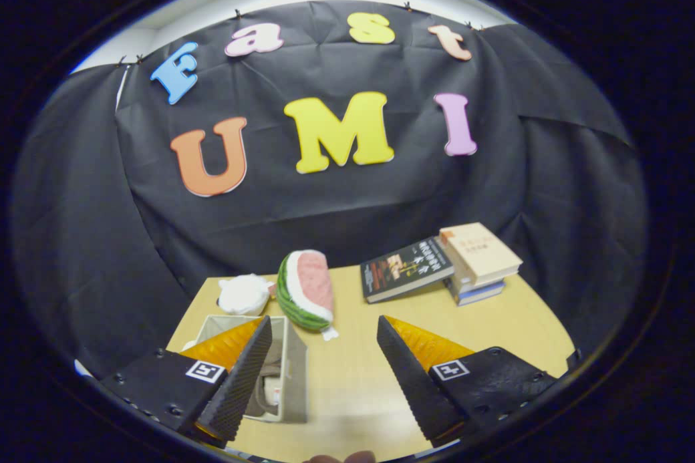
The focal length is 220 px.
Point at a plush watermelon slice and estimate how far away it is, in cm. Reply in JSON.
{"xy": [305, 293], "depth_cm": 49.7}
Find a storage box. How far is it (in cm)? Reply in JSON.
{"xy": [287, 341], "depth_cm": 32.5}
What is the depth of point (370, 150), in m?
0.709
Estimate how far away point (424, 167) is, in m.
0.740
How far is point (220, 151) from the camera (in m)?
0.679
